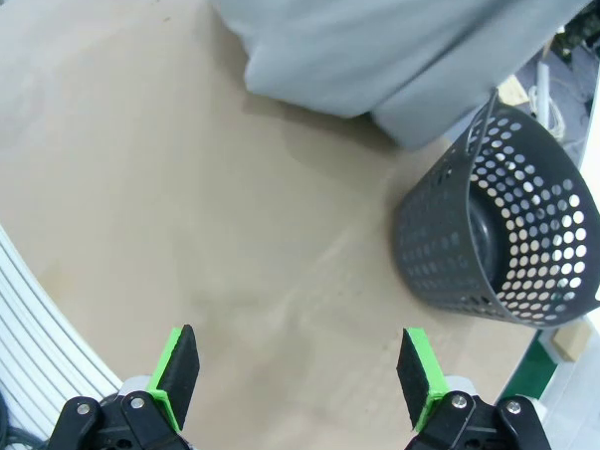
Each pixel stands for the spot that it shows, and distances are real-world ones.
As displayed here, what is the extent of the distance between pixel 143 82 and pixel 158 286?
0.298 metres

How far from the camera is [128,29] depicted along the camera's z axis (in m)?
0.487

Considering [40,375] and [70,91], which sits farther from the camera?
[70,91]

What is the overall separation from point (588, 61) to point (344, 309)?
3791mm

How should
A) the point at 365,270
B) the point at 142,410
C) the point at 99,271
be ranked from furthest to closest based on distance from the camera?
the point at 365,270 > the point at 99,271 > the point at 142,410

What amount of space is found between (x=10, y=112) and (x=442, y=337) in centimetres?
74.4

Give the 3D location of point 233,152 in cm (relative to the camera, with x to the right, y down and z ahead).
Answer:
(-8.9, -9.7, 47.2)

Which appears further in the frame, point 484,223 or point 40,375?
point 484,223

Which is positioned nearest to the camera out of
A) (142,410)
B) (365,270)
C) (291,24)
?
(142,410)

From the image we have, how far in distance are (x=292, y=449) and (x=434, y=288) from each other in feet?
0.893

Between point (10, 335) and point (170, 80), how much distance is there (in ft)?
1.397

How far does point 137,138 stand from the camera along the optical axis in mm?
449

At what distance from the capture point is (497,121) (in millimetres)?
405

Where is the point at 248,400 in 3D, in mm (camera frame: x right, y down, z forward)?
(-64, 214, 401)

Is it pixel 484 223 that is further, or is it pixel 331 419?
pixel 484 223

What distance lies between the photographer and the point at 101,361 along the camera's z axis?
0.373 meters

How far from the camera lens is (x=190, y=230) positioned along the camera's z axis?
43.6 cm

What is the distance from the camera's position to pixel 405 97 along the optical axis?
1.311ft

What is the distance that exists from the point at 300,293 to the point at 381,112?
25.3 centimetres

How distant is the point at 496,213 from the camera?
0.526m

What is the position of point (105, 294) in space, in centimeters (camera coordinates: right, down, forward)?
(-24.0, 8.4, 39.4)

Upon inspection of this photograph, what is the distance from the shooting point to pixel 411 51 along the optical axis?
335 mm

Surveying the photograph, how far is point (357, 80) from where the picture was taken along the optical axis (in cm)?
39.1
